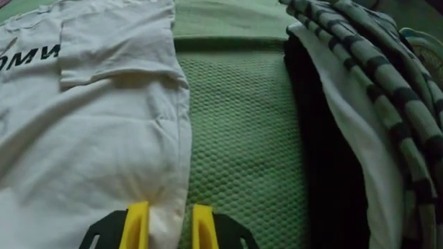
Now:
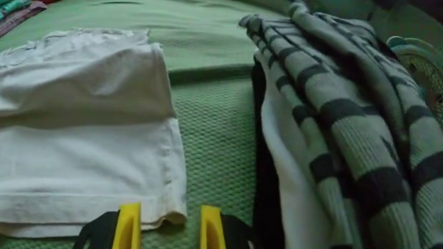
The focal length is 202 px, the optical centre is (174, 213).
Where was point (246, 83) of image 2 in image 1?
[278, 55]
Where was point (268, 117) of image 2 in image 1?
[332, 88]
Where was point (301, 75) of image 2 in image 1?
[370, 61]
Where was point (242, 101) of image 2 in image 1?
[277, 72]
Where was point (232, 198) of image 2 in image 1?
[283, 160]
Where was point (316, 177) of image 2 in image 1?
[397, 138]
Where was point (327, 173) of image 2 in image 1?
[404, 136]
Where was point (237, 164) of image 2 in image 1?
[282, 129]
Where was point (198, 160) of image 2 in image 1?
[248, 123]
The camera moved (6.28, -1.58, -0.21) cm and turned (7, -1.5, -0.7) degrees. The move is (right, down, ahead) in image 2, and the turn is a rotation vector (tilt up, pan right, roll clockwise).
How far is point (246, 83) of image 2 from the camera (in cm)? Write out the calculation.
Match in image 1: (278, 55)
Lens distortion: too large to triangulate
Estimated depth ≈ 27.1 cm
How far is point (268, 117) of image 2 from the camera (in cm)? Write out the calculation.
Match in image 1: (332, 88)
Lens distortion: too large to triangulate
Estimated depth ≈ 12.0 cm
